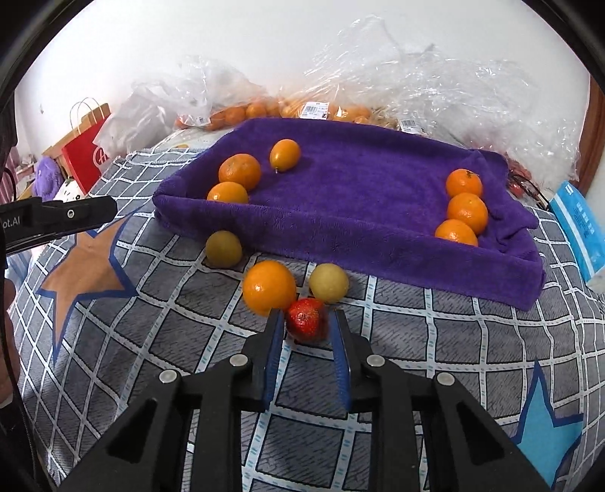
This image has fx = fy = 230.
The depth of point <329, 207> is 0.20 m.
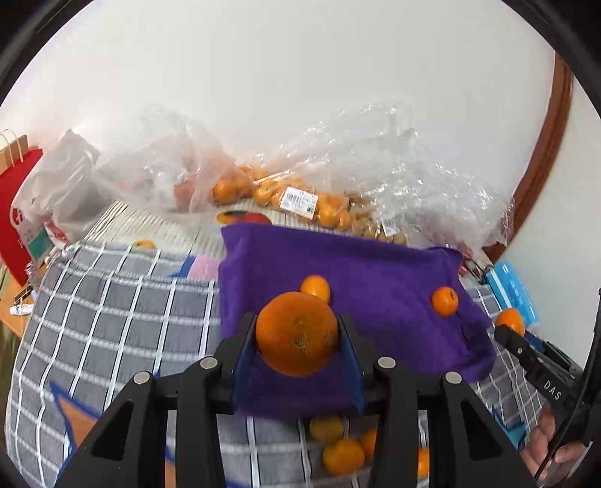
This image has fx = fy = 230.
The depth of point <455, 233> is 0.36 m.
